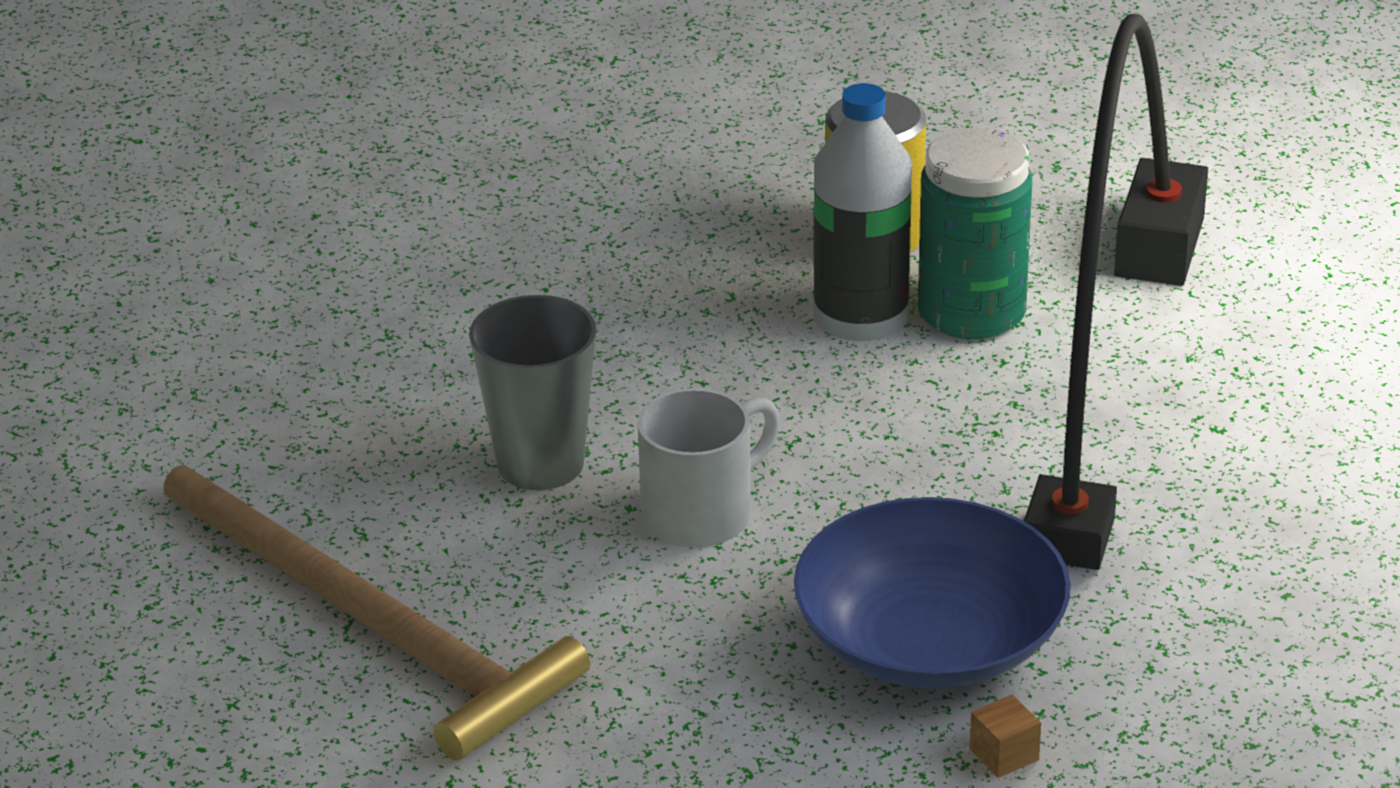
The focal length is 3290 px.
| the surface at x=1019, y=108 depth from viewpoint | 8.6 feet |
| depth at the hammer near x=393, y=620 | 6.9 feet |
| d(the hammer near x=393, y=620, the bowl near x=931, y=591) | 1.1 feet |
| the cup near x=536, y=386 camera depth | 7.1 feet |
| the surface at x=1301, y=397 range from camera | 7.5 feet |
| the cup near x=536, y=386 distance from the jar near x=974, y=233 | 1.1 feet |
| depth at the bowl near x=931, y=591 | 7.0 feet |
